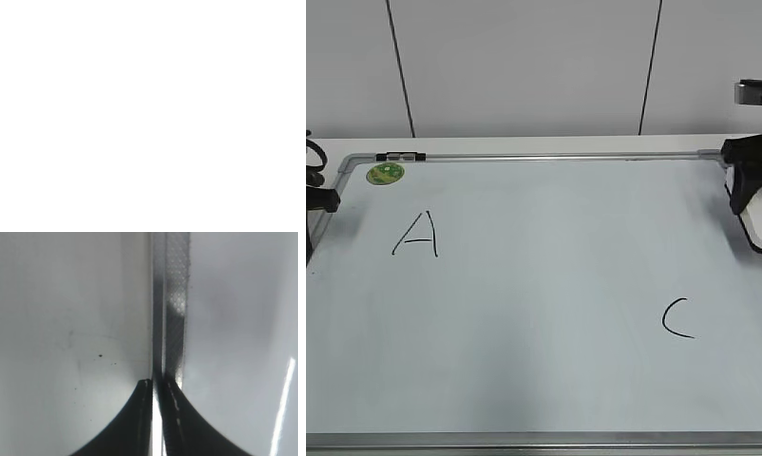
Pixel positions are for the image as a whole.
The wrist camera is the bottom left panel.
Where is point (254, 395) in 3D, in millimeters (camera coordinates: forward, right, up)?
(130, 59, -33)

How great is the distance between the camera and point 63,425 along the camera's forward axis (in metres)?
0.13

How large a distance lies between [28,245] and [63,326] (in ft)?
0.13

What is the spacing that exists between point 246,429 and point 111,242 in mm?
127

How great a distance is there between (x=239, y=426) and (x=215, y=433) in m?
0.08

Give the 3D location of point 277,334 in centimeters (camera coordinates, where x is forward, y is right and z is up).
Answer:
(11.9, 6.6, 0.1)

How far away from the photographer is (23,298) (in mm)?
109

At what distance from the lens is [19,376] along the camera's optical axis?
0.12 metres

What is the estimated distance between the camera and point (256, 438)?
0.14m

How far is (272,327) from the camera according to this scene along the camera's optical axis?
117mm

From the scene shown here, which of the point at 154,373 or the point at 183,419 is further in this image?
the point at 154,373

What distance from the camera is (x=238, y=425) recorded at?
5.37 inches

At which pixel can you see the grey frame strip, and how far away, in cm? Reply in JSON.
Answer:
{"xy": [172, 302], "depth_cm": 11.0}

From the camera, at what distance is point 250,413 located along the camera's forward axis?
0.13 metres

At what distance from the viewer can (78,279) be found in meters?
0.11

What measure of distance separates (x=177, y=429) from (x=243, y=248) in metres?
0.08
